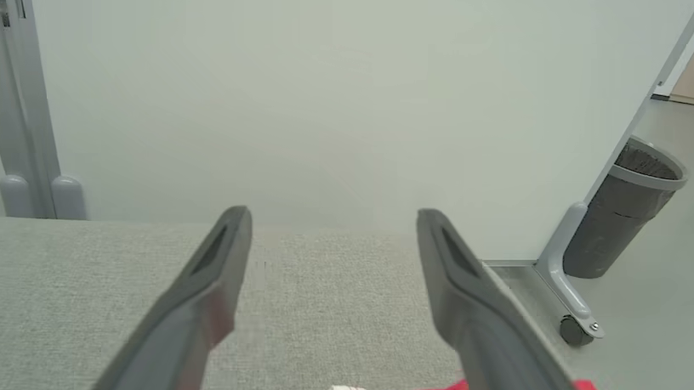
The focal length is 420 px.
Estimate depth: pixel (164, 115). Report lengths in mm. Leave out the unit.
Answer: 587
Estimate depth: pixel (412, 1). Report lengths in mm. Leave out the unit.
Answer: 584
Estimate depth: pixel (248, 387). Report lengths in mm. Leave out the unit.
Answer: 257
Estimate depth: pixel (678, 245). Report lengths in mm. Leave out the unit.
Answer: 1391
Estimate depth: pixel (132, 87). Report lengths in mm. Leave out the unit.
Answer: 553
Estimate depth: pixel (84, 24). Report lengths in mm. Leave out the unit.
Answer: 497
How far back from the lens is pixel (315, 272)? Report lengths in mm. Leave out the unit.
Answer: 366
